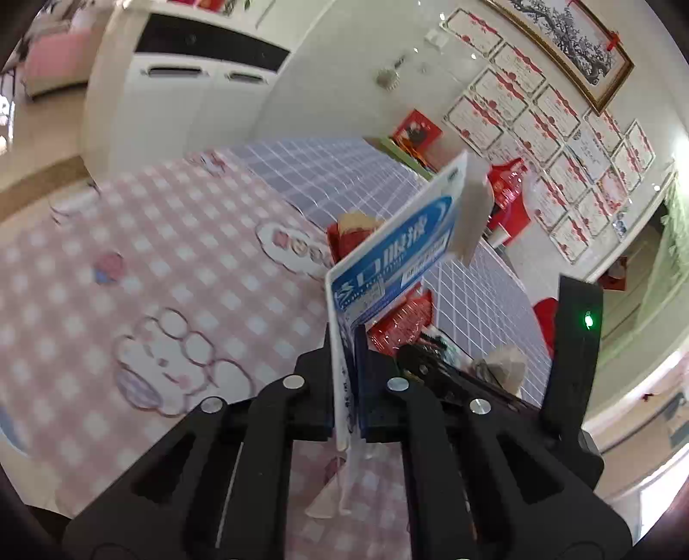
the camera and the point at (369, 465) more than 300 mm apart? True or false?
false
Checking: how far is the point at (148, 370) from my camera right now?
10.2 cm
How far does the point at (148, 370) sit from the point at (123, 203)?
12.9 cm
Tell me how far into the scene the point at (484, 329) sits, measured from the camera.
38.4 cm
